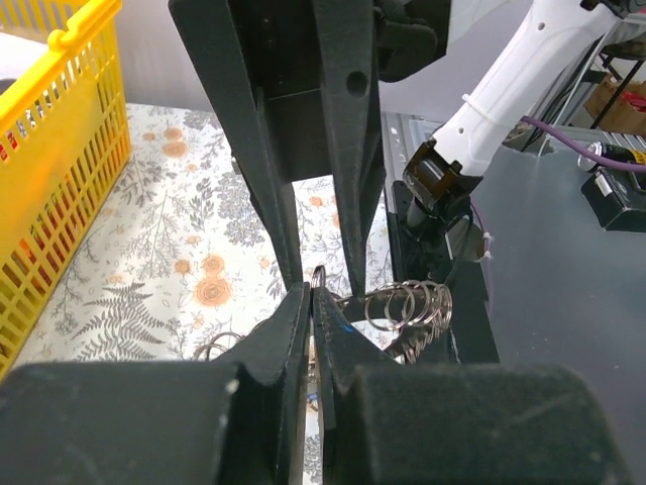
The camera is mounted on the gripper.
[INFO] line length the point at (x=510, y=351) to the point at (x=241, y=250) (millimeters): 372
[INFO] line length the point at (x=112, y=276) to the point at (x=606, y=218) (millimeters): 757
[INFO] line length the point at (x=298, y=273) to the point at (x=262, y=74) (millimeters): 82
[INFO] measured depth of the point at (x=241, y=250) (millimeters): 541
